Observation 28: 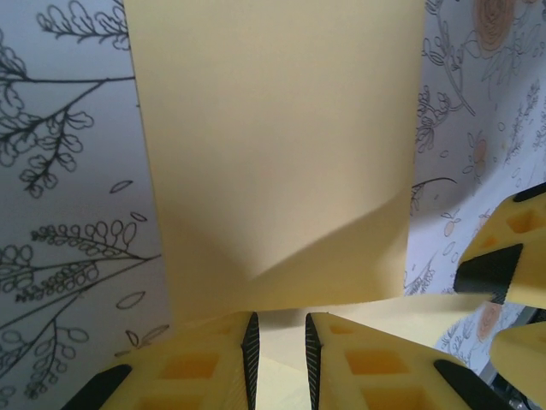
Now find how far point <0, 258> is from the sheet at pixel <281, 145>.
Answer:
6.8 centimeters
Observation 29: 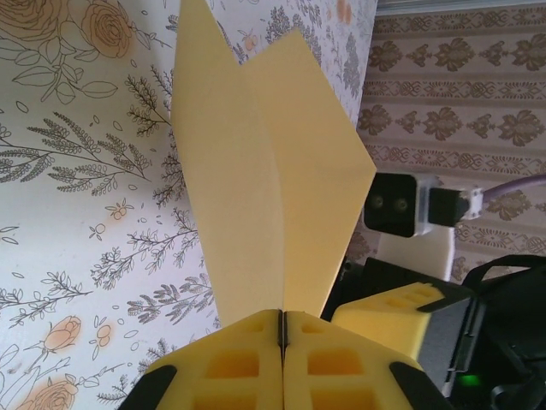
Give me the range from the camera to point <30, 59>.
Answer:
14.2 centimeters
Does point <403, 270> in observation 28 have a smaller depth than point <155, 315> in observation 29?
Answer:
yes
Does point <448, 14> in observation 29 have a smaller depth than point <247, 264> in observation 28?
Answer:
no
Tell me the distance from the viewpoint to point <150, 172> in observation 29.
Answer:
21.3 centimeters
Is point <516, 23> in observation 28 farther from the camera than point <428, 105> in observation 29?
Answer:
no
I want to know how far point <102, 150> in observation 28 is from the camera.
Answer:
6.8 centimeters
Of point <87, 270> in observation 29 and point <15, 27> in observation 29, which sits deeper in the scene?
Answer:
point <87, 270> in observation 29
